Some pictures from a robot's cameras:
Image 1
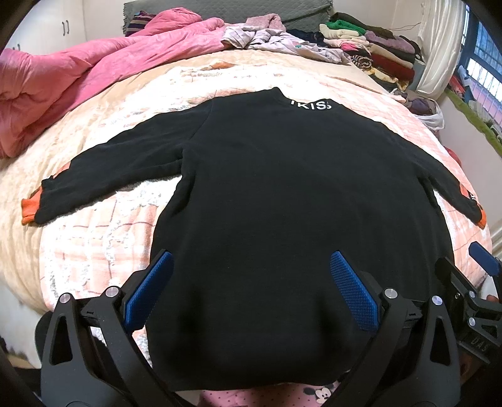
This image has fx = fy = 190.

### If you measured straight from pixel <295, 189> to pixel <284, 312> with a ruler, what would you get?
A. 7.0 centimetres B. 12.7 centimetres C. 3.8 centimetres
B.

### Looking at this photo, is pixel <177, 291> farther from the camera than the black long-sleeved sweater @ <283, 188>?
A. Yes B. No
B.

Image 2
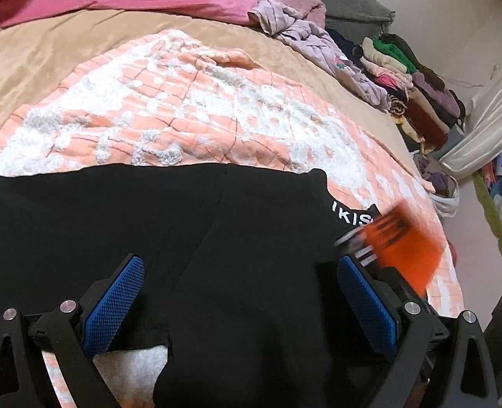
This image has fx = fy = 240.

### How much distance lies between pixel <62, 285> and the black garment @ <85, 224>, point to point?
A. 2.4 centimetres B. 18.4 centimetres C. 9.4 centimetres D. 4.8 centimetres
D.

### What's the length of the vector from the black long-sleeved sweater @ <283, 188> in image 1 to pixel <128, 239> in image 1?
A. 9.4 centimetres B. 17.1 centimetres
B.

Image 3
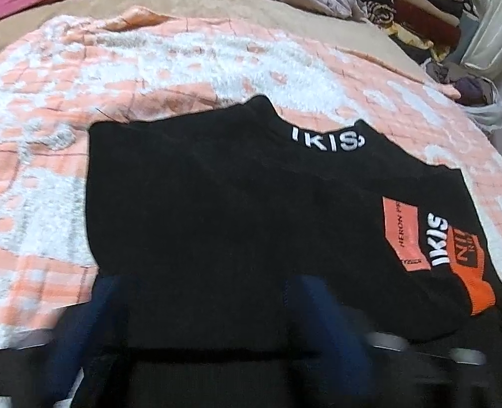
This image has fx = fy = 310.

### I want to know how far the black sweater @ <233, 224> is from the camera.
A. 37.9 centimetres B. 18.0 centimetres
B.

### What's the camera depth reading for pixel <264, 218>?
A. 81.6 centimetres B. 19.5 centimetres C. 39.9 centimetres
B.

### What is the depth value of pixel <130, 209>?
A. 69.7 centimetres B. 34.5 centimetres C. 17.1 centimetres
C.

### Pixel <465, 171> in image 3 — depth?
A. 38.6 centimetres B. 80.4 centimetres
A.

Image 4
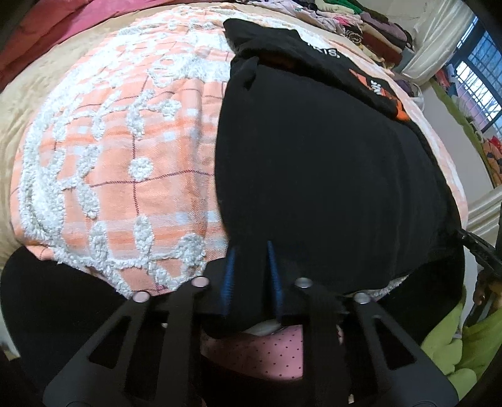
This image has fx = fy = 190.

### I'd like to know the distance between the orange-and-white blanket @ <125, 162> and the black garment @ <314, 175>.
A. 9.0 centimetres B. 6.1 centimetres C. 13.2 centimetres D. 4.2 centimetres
C.

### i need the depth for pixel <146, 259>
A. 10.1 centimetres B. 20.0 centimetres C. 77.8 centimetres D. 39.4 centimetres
A.

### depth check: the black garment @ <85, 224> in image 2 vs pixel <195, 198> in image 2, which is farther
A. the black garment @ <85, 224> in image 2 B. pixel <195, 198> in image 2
B.

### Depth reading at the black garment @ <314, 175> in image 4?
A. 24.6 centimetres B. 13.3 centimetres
B.

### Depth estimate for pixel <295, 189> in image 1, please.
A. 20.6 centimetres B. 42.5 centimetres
A.

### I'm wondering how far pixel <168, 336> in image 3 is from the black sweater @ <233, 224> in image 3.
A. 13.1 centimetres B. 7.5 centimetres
B.

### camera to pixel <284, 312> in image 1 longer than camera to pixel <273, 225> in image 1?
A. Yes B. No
B.

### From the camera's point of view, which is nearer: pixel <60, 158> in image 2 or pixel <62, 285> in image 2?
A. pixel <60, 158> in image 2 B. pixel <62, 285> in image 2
B.

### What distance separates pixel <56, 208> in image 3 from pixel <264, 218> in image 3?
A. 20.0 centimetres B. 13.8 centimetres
B.

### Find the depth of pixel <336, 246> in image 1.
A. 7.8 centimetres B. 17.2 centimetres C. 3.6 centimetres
B.

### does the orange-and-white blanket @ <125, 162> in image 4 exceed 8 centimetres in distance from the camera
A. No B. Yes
B.

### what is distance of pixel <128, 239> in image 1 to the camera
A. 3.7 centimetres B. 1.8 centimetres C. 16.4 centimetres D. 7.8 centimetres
C.

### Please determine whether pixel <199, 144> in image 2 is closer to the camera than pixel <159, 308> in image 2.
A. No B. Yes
A.

